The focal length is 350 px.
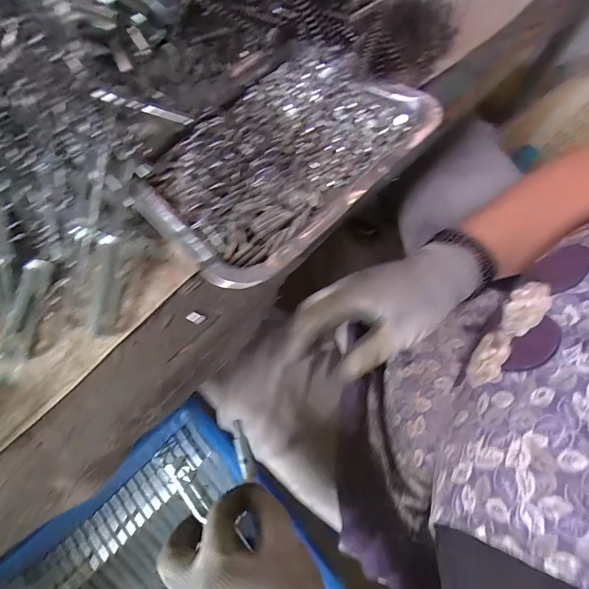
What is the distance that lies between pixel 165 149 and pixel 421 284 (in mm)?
244

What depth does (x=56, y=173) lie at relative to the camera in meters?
0.273

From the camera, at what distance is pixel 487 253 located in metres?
0.279

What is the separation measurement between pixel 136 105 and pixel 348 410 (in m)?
0.339

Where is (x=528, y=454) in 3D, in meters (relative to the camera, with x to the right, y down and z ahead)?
(0.120, 0.082, 0.178)

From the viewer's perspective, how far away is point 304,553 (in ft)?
0.803

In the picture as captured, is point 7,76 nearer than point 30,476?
No

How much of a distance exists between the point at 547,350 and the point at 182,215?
0.260 m

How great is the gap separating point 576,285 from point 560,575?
150 mm

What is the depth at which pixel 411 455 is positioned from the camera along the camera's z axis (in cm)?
30.0

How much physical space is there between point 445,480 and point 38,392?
27.6cm

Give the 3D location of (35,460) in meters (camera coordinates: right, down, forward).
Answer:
(-0.171, 0.110, 0.229)

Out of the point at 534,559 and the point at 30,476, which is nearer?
the point at 534,559

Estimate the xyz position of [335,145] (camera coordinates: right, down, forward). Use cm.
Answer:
(3.7, -13.7, 31.9)

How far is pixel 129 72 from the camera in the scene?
0.332 meters

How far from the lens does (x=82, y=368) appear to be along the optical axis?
0.818 ft

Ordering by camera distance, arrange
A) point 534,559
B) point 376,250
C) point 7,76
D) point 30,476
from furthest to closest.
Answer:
point 376,250
point 7,76
point 30,476
point 534,559

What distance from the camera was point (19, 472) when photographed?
225 millimetres

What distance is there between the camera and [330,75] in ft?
1.097

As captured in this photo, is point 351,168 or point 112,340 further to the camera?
point 351,168

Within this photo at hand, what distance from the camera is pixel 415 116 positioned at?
1.033ft

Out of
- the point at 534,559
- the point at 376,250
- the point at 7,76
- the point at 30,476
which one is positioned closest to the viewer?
the point at 534,559
